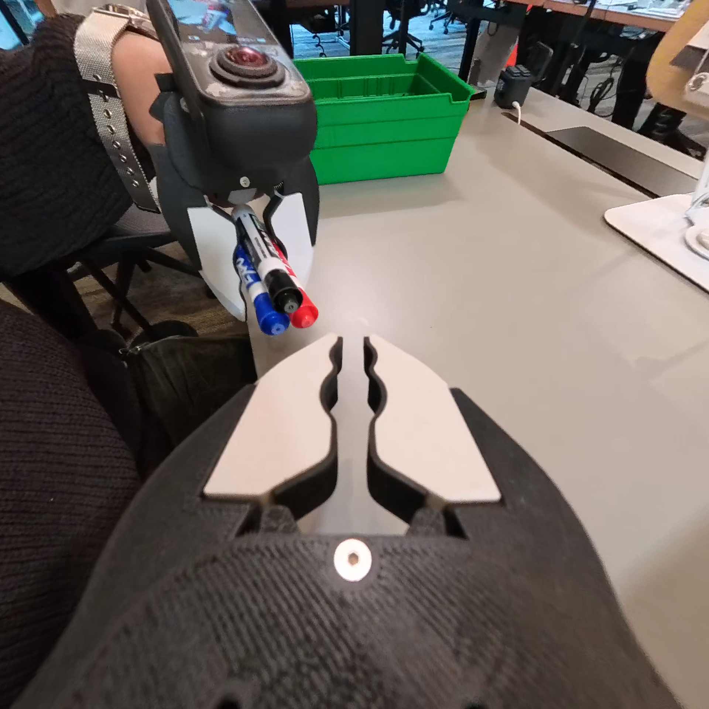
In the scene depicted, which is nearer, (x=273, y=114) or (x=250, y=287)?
(x=273, y=114)

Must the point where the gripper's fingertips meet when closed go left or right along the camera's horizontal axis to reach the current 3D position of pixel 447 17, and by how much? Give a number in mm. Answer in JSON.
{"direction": "right", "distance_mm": 1461}

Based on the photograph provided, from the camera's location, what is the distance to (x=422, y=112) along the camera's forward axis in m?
0.390

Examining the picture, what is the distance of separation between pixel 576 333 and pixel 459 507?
0.298 metres

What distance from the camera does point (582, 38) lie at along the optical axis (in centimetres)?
145.8

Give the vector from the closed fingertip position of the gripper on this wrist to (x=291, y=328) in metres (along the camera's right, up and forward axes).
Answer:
(-0.061, 0.018, 0.145)

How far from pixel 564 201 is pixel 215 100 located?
1.614 feet

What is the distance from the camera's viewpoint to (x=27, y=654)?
151 mm

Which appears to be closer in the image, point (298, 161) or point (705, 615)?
point (298, 161)

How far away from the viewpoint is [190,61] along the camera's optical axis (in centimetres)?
10.6

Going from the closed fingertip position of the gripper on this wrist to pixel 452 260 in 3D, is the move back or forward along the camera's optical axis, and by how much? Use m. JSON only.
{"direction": "forward", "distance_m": 0.204}

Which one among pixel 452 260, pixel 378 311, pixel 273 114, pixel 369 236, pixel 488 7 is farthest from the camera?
pixel 488 7

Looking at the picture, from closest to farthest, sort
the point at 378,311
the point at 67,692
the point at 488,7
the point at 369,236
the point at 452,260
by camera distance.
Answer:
the point at 67,692 → the point at 378,311 → the point at 452,260 → the point at 369,236 → the point at 488,7

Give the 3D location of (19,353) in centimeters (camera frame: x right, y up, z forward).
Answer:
(-21.1, 0.1, 18.7)

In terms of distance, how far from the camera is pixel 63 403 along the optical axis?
192 millimetres

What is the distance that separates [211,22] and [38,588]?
0.286 metres

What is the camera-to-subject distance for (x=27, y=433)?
17.3cm

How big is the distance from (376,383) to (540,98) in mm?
927

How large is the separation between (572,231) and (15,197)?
557mm

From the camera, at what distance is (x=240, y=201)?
8.63 inches

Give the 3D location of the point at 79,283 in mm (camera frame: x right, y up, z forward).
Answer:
(-1250, 323, 1350)

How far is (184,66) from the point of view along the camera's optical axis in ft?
0.357

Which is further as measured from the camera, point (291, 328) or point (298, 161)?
point (291, 328)

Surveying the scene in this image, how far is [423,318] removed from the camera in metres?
0.298

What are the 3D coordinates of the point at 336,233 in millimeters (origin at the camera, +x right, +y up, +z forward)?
(-22, 155, 381)

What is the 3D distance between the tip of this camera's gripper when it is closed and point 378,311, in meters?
0.163

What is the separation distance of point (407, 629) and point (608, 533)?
0.227m
